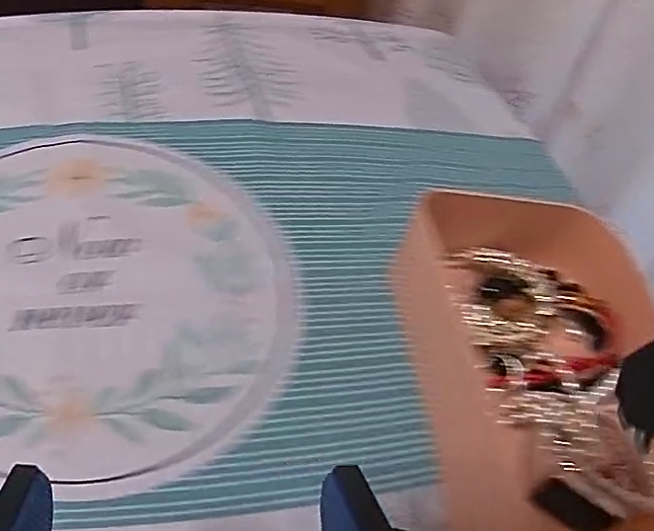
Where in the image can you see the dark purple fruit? I don't see a dark purple fruit.
